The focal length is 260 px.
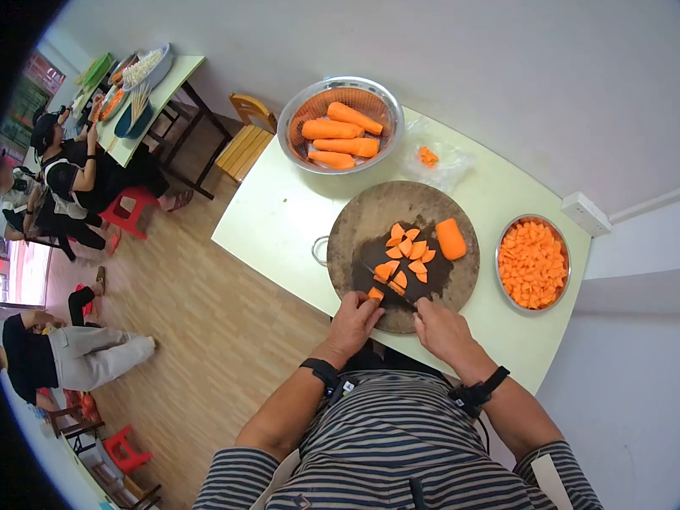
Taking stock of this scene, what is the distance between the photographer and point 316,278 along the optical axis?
22.17 inches

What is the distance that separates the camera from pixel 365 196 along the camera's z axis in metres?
0.566

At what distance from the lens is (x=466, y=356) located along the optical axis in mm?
352

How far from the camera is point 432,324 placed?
391mm

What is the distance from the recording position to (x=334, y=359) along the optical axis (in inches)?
17.19

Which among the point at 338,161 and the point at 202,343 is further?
the point at 202,343

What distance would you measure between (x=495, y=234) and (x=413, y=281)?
9.54 inches

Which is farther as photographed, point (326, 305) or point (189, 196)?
point (189, 196)

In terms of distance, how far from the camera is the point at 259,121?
1.270 meters

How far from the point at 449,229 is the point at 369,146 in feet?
0.869

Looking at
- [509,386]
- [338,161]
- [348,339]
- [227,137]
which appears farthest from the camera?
[227,137]

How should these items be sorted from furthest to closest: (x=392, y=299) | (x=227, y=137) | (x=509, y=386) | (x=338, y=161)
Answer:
(x=227, y=137)
(x=338, y=161)
(x=392, y=299)
(x=509, y=386)

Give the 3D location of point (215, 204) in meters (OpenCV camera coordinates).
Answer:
(-0.724, -0.285, 1.371)

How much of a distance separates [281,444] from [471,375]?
298mm

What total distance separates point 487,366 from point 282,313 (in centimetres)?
104.4

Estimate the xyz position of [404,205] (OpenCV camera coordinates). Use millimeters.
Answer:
(139, -110, 555)

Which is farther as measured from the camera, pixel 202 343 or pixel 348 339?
pixel 202 343

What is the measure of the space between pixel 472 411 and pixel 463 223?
39.2cm

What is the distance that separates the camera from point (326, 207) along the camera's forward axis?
606 millimetres

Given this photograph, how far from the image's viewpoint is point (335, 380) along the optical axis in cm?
41.9

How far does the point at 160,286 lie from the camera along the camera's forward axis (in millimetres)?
1370

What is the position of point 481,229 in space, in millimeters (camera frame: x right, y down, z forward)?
(332, -62, 553)

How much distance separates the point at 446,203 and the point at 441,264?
140 mm
